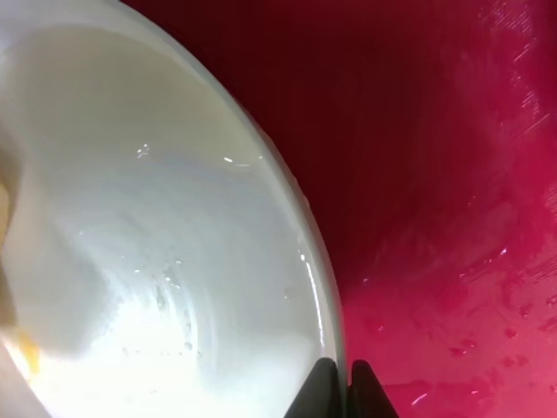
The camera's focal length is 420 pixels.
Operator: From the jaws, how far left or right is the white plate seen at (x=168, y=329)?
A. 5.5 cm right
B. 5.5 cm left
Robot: B
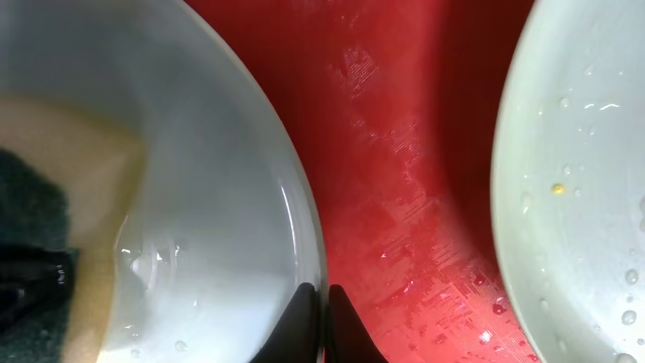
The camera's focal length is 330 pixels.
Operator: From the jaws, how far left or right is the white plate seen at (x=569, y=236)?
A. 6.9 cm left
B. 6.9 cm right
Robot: B
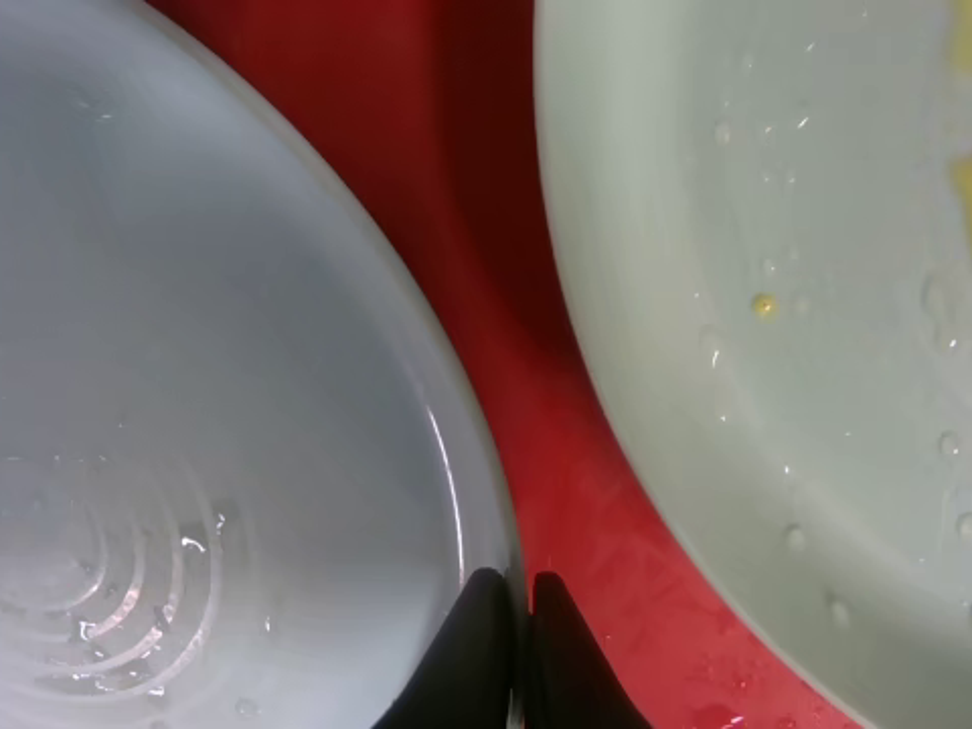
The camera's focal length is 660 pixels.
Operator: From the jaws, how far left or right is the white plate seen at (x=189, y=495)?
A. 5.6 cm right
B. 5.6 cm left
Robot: B
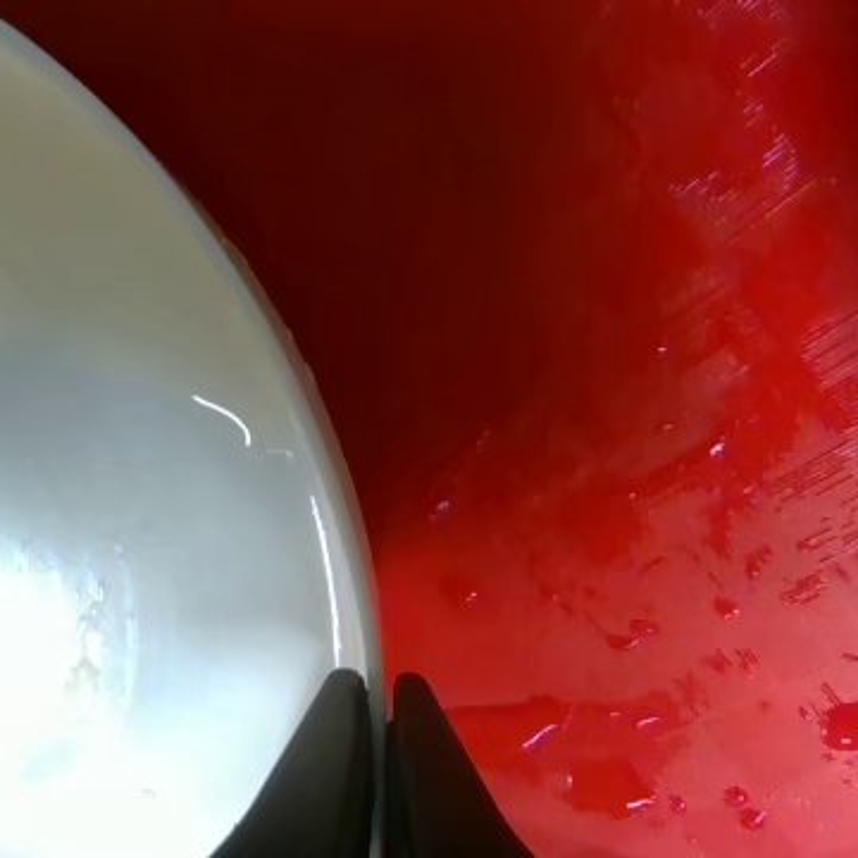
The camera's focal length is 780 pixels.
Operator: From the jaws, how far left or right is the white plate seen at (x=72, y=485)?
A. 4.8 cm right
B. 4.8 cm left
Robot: B
